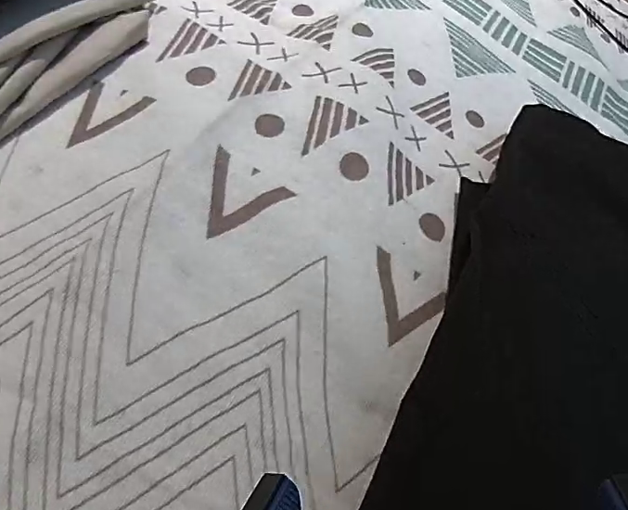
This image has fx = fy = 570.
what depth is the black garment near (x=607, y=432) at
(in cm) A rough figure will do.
20
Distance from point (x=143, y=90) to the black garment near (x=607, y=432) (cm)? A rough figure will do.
25
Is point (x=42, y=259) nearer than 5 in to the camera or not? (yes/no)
no
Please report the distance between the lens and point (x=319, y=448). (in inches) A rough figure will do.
7
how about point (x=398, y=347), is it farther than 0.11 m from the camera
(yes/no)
yes
